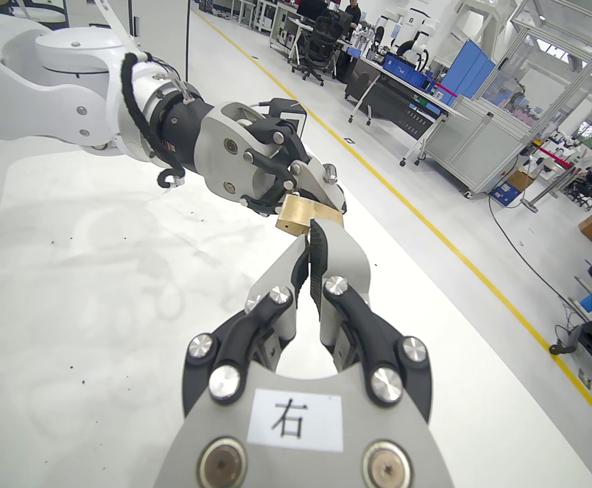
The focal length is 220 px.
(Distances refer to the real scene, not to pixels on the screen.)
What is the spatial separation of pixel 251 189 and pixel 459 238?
2360 mm

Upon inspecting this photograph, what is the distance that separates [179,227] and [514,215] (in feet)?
12.981

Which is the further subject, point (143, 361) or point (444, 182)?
point (444, 182)

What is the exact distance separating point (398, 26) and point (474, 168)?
2.811m

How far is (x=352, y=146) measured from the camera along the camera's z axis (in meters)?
2.645

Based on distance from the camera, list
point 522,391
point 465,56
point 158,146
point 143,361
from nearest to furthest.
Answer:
point 158,146 < point 143,361 < point 522,391 < point 465,56

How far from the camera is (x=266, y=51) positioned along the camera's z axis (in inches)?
180.40

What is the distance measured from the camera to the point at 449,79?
5235 millimetres

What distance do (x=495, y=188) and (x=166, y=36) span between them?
13.645 feet

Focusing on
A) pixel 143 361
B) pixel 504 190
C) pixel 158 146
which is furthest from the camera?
pixel 504 190

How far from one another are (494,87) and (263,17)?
4908 mm

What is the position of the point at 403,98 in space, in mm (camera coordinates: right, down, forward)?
(1257, -1658, 2699)

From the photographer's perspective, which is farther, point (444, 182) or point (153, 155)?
point (444, 182)

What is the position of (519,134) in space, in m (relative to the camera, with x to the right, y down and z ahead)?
(2.301, -1.028, 2.194)

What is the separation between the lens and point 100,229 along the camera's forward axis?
29.4 centimetres

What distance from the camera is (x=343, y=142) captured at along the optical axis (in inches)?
104.80

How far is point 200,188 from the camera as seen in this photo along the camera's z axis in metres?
0.399

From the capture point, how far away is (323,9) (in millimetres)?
3630

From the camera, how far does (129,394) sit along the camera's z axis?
0.196 metres

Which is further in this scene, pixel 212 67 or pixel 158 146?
pixel 212 67

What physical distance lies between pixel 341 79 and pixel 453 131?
349.3cm

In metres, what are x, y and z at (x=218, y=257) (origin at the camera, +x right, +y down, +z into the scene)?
(-0.124, 0.038, 0.323)

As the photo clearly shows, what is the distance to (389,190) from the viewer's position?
2202 mm
